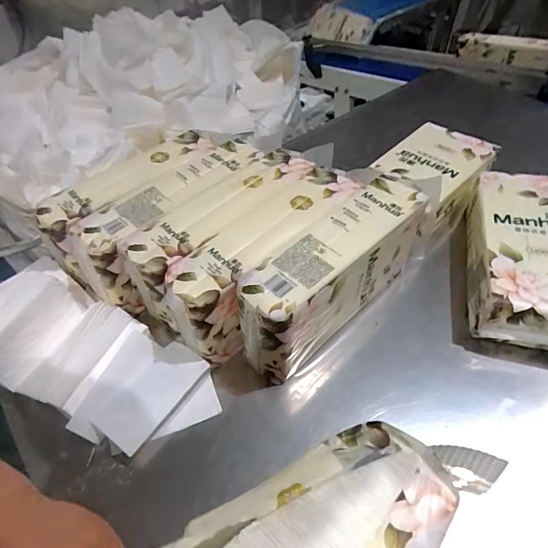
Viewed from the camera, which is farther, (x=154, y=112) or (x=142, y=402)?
(x=154, y=112)

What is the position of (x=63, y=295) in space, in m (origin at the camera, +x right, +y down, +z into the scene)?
(-0.311, 0.032, 0.572)

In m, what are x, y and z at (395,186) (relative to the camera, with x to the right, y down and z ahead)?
(0.183, -0.131, 0.608)

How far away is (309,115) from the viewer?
2382mm

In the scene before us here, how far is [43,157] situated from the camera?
2.888 feet

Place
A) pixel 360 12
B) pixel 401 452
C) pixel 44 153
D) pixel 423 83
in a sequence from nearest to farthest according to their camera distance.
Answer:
pixel 401 452
pixel 44 153
pixel 423 83
pixel 360 12

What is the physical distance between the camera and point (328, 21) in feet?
5.014

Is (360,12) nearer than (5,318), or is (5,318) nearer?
(5,318)

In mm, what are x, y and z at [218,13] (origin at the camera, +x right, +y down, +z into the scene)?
(-165, -764, 1183)

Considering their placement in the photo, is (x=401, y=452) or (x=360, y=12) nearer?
(x=401, y=452)

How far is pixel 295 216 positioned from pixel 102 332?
32.2cm

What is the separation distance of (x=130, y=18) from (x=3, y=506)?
1.063 meters

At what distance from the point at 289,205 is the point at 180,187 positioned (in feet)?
0.592

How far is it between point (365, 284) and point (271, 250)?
161 millimetres

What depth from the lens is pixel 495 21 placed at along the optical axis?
6.059ft

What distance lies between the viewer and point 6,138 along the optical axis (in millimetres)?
986

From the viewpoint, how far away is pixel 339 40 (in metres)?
1.555

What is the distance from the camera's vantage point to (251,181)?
0.623 metres

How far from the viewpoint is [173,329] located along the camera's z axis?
62.6cm

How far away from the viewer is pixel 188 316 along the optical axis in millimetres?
501

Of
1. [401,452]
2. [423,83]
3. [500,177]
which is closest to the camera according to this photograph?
[401,452]

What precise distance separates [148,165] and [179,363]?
0.336 meters

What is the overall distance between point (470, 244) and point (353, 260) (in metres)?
0.283
